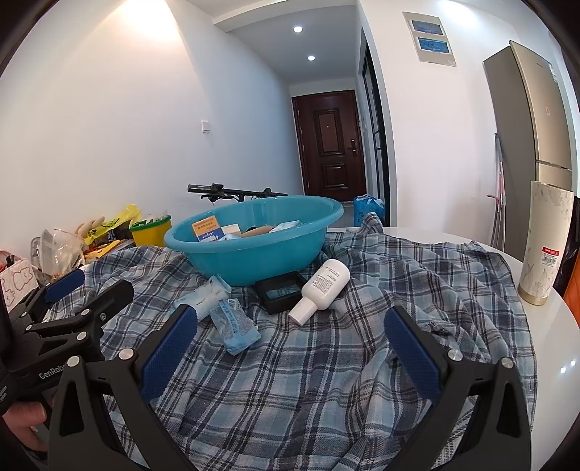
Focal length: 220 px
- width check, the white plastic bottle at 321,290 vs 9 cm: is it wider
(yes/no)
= No
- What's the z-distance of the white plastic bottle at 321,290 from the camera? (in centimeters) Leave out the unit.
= 24.9
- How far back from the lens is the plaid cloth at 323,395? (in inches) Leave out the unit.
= 5.9
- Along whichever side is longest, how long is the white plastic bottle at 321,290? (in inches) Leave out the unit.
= 3.5
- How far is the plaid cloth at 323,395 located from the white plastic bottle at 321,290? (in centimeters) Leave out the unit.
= 12.2
